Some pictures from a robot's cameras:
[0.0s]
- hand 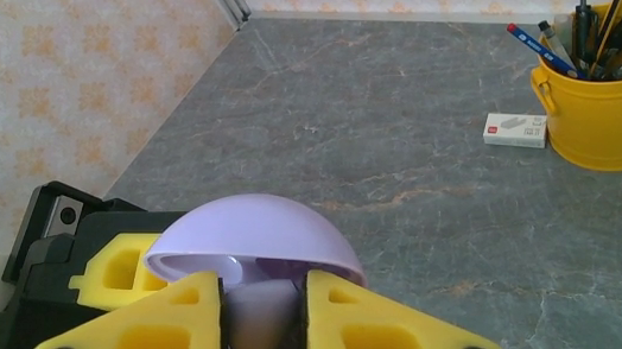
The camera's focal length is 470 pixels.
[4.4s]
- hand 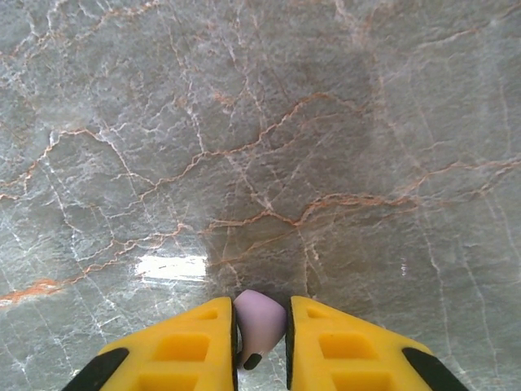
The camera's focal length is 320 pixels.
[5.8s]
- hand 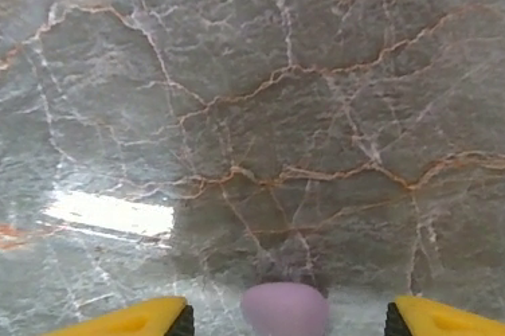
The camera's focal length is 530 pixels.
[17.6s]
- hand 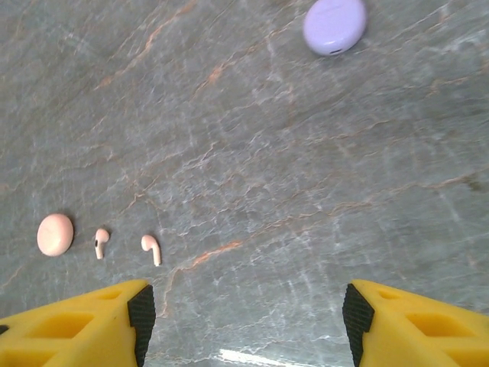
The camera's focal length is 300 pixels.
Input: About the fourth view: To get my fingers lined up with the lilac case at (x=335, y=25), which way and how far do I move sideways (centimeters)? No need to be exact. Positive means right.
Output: +7
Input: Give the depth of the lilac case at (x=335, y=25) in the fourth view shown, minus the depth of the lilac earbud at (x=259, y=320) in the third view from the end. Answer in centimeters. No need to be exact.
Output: 14
